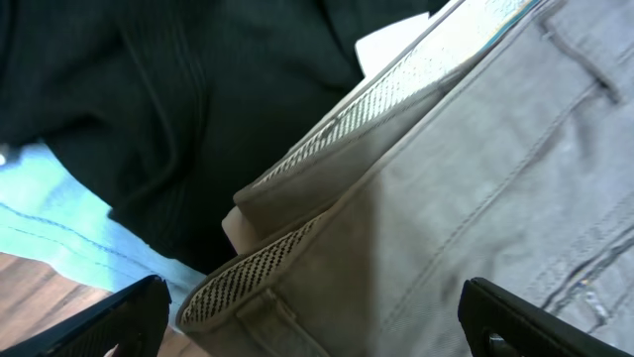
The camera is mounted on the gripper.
> How much should the hand move in the plane perpendicular to the gripper's axis to point right at the black garment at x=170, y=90?
Left by 51 millimeters, up by 52 millimeters
> After going 60 millimeters forward, am I still short of the black garment? (yes/no)
No
